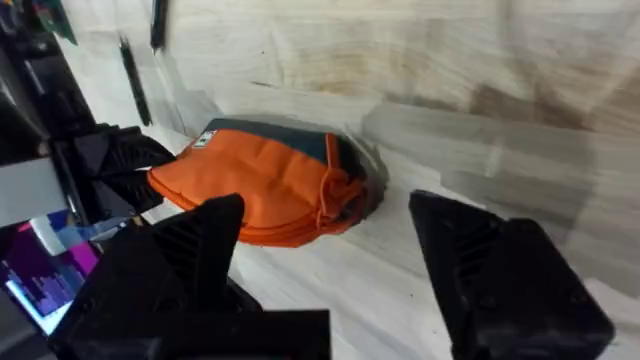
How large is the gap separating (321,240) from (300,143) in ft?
0.409

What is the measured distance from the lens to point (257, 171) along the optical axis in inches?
10.16

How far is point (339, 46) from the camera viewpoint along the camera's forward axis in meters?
0.228

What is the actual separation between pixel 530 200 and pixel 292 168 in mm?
144

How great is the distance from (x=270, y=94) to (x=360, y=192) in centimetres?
11.7

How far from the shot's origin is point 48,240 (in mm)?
766

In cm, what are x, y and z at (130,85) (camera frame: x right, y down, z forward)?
(-28.8, -13.2, 54.2)

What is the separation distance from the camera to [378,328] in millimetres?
352

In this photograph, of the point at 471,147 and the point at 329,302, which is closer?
the point at 471,147

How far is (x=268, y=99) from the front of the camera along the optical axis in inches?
12.27

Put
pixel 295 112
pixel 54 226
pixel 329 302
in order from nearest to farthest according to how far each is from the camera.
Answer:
pixel 295 112 → pixel 329 302 → pixel 54 226

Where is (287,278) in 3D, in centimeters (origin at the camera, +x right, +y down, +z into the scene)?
(-4.7, 13.2, 46.4)

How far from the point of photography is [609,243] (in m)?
0.164

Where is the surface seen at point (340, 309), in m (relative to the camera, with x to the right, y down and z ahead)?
(0.017, 0.145, 0.393)

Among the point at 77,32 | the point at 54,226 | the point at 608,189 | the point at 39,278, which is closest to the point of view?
the point at 608,189

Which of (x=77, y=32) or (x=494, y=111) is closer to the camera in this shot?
(x=494, y=111)

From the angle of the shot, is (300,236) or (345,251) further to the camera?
(345,251)

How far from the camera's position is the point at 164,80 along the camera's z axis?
46.5cm

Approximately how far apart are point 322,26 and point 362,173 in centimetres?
10.3

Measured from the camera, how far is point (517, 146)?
0.175 meters

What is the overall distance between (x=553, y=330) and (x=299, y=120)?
22.9 cm

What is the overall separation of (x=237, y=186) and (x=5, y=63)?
7.178 feet

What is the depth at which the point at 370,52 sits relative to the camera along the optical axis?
8.38 inches
